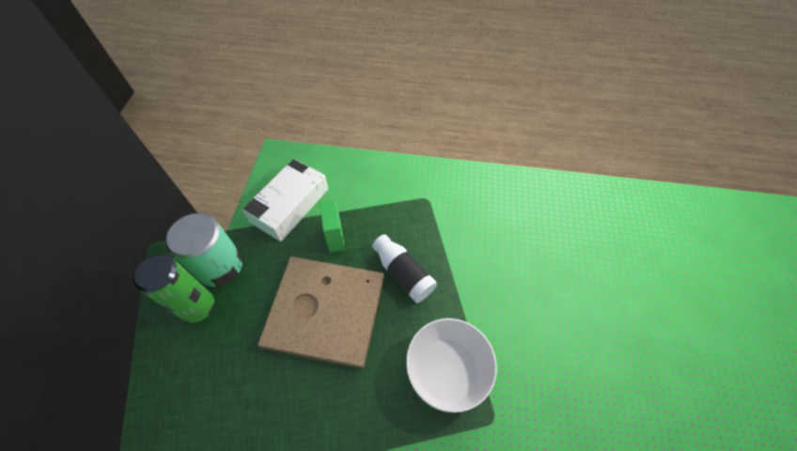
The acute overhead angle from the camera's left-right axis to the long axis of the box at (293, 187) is 58°.
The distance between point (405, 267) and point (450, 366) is 15.8 cm.
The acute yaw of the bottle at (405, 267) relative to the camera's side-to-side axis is 50°.
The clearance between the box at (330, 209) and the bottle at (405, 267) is 4.8 cm.
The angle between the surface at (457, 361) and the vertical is 90°.
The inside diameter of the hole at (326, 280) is 1.5 cm.
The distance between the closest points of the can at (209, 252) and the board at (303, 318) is 7.7 cm.
